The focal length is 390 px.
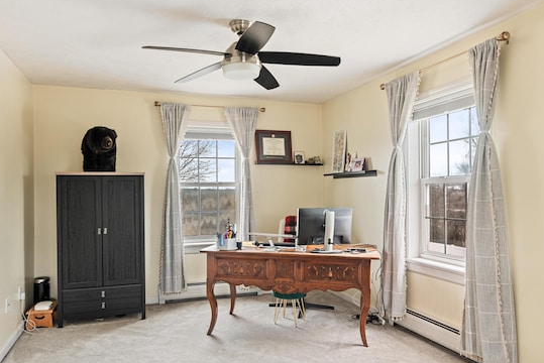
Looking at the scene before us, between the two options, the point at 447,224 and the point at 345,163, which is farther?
the point at 345,163

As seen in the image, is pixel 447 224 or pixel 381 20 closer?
pixel 381 20

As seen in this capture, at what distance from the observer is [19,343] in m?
3.40

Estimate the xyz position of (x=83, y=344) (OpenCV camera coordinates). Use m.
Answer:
(-1.67, 1.44, 3.39)

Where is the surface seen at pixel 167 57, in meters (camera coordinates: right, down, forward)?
(-0.94, -1.11, 3.52)

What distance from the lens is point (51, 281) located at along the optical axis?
4.29 m

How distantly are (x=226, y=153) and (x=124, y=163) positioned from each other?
1.29 m

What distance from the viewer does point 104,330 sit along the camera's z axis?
3738 mm

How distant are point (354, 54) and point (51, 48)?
2606 millimetres

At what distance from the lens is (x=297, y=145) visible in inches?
214

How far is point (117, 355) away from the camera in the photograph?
3.17 m

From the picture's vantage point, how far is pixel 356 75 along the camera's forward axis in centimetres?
421

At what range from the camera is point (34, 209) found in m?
4.28

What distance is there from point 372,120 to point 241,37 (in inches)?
93.5

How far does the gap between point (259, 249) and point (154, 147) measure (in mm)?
2001

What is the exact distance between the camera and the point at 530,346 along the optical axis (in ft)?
8.73

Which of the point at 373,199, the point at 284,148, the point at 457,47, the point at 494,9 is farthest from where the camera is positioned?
the point at 284,148

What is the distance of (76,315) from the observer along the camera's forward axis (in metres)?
3.86

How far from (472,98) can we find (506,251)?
123 centimetres

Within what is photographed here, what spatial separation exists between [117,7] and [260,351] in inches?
110

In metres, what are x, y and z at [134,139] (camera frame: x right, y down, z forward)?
(-1.65, -0.50, 4.68)

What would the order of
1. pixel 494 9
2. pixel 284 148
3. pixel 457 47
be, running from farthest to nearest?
1. pixel 284 148
2. pixel 457 47
3. pixel 494 9

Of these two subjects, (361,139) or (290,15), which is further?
(361,139)
